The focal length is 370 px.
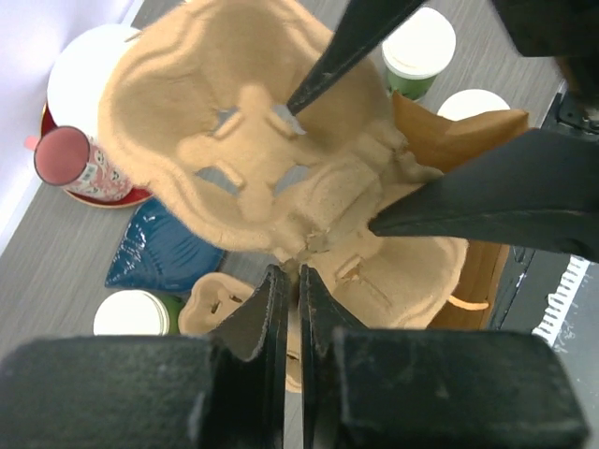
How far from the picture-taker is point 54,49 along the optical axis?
0.604 m

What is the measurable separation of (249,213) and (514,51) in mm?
592

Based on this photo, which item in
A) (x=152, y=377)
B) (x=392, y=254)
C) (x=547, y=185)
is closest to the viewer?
(x=152, y=377)

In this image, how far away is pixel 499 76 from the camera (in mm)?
551

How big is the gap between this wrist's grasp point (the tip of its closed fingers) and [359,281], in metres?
0.062

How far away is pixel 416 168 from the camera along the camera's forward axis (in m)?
0.151

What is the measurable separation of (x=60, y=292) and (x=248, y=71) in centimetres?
61.2

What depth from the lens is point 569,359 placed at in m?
0.481

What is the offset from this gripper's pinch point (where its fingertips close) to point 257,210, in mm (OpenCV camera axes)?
(-14, -25, 1)

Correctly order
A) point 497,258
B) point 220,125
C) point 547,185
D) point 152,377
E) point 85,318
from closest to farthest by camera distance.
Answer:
point 152,377, point 547,185, point 220,125, point 497,258, point 85,318

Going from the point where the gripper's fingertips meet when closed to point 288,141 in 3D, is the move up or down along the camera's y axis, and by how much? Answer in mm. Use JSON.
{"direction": "up", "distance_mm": 56}

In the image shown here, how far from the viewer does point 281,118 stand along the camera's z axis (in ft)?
0.542

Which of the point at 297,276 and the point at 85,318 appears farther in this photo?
the point at 85,318

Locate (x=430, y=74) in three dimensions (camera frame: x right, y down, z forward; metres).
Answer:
(0.162, -0.191, 0.457)

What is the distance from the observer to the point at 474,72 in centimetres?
55.7

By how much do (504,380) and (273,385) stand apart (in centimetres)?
4.1

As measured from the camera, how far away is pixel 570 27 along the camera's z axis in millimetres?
87

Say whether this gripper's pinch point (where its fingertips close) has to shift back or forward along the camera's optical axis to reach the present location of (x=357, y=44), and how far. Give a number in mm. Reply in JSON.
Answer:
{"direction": "back", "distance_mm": 39}

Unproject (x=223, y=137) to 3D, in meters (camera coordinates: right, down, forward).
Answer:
(-0.034, -0.040, 0.163)

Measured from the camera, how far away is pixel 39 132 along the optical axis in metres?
0.641

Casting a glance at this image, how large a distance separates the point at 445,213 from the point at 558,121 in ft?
1.758

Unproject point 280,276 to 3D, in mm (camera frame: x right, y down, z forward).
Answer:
(-7, 17, 128)

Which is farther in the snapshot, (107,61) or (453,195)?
(107,61)

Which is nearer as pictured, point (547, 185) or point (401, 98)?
point (547, 185)

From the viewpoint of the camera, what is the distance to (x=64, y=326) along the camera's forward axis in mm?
596

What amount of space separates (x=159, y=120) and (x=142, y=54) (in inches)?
0.93

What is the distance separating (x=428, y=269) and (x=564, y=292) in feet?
1.396
